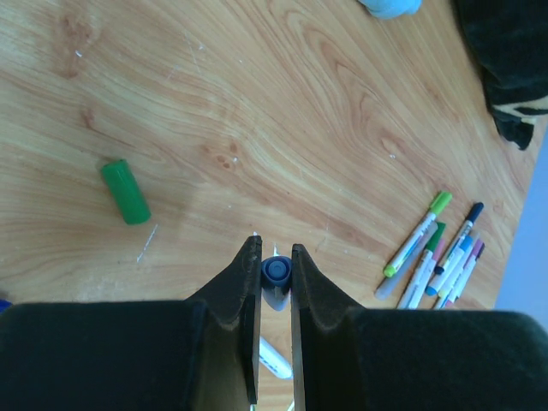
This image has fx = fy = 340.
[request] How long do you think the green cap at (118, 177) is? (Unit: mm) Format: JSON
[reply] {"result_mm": 31}
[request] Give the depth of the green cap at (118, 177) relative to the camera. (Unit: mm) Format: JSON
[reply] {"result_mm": 152}
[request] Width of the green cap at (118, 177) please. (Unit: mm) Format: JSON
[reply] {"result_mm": 12}
